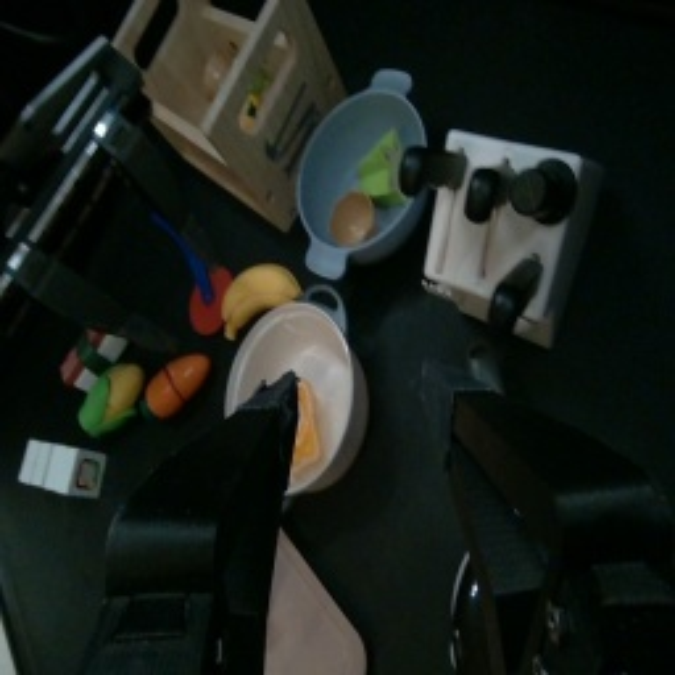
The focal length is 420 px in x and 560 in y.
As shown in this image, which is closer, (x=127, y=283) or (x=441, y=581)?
(x=441, y=581)

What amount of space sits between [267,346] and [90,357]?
0.249 metres

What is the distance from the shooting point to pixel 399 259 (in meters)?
0.359

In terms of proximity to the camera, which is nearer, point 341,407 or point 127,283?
point 341,407

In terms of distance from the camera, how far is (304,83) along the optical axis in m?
0.360

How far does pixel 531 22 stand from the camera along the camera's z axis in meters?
0.358

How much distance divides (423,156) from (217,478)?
0.495 feet

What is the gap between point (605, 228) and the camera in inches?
11.42

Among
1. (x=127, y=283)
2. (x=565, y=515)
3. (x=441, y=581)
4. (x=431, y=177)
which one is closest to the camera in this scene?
(x=565, y=515)

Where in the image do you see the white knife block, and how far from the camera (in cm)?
(502, 233), 22.5 cm

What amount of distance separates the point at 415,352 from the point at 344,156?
0.484 ft

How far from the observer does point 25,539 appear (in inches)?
19.51

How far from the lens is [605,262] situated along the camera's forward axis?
285mm

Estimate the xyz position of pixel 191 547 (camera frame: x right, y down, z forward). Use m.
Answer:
(-0.026, 0.028, 0.072)

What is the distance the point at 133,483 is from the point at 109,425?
0.053 metres

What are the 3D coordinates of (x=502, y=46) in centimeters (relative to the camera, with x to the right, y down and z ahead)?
(14.5, -19.3, 36.5)

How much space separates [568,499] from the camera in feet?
0.238

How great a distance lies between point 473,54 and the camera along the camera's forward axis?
1.236ft

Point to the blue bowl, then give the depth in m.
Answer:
(357, 164), 0.377 m
